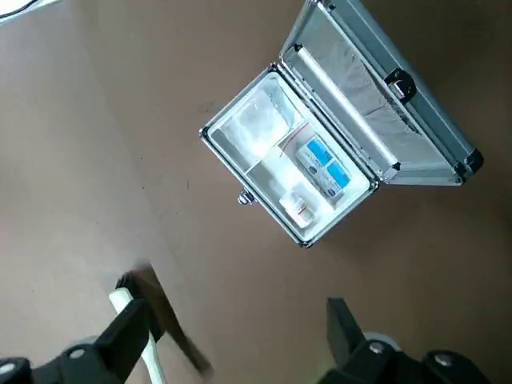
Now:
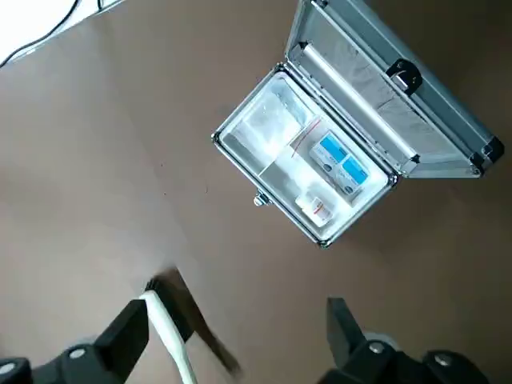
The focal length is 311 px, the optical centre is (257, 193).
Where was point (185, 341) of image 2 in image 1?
[156, 341]
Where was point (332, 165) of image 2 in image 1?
[317, 167]
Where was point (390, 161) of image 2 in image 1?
[372, 167]
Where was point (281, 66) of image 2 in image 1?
[274, 66]
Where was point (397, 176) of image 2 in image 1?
[378, 182]
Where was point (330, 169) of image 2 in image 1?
[314, 171]
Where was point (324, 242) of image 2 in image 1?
[306, 242]
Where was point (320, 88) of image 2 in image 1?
[311, 91]
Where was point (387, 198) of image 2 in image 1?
[367, 202]
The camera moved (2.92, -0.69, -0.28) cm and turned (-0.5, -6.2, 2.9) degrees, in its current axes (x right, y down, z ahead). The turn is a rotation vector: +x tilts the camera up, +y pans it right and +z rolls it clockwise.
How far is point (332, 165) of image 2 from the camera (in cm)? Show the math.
Match in image 1: (317, 167)
Lens distortion: small
With the camera's turn undone = (317, 167) rotated by (0.5, 6.2, -2.9) degrees = (351, 160)
Shift in x = 351 − 332 = 19 px
Pixels from centre = 351 − 257 = 94 px
Depth = (focal length × move right − pixels from centre × move ahead) ÷ shift = (311 × 2.92 − 94 × (-0.28)) ÷ 19 = (908.12 − (-26.32)) ÷ 19 = 934.44 ÷ 19 = 49.2 cm
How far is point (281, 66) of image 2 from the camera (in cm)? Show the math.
Match in image 1: (274, 66)
Lens distortion: small
With the camera's turn undone = (274, 66) rotated by (0.5, 6.2, -2.9) degrees = (302, 60)
Shift in x = 302 − 281 = 21 px
Pixels from centre = 302 − 257 = 45 px
Depth = (focal length × move right − pixels from centre × move ahead) ÷ shift = (311 × 2.92 − 45 × (-0.28)) ÷ 21 = (908.12 − (-12.6)) ÷ 21 = 920.72 ÷ 21 = 43.8 cm
